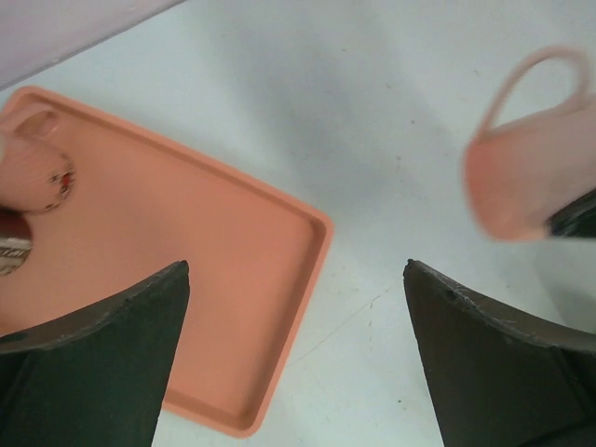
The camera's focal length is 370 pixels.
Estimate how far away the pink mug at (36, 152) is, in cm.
32.5
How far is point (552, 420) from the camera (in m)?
0.066
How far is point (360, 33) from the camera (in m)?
0.420
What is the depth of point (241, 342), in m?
0.362
